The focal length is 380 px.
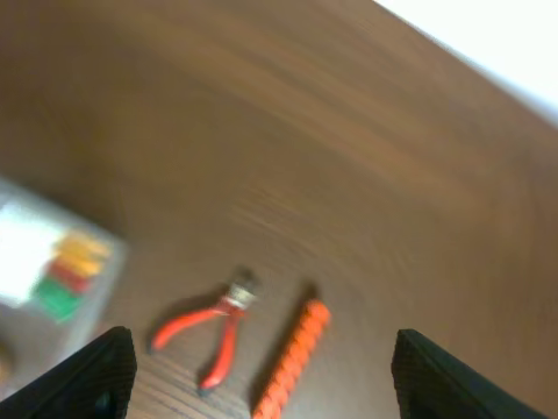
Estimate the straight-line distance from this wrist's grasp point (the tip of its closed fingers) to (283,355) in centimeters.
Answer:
26.4

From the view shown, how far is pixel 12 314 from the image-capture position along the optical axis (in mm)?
301

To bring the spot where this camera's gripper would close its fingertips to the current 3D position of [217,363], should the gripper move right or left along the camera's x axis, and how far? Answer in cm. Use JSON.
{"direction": "left", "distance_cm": 4.8}

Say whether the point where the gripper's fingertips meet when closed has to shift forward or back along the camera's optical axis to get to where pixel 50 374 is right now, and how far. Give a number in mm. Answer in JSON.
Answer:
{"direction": "back", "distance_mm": 29}

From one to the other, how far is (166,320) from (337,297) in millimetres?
155

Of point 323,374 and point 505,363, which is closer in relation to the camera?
point 323,374

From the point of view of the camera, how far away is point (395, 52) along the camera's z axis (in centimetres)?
37.2

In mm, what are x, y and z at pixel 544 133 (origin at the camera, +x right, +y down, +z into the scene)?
(272, -78, 398)

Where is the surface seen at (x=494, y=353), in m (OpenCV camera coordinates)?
(0.210, 0.140, 0.378)

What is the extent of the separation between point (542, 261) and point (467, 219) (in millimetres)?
91

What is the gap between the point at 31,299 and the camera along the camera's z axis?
0.925ft

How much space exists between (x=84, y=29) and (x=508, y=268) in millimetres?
458

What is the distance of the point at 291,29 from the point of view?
354 mm

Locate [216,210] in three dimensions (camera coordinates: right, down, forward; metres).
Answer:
(-0.056, 0.000, 0.335)

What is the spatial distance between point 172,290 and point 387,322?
0.659 feet

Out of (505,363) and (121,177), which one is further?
(505,363)

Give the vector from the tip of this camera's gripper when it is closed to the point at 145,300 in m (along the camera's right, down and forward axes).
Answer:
(-0.110, 0.045, 0.226)

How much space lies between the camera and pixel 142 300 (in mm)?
320

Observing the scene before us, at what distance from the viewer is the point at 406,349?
0.088 meters

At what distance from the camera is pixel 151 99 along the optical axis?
329 mm

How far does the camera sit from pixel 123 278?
1.043 ft

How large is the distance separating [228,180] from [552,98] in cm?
32.9

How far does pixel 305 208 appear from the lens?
35.0 centimetres

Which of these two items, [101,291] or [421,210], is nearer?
[101,291]

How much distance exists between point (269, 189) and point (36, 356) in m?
0.243
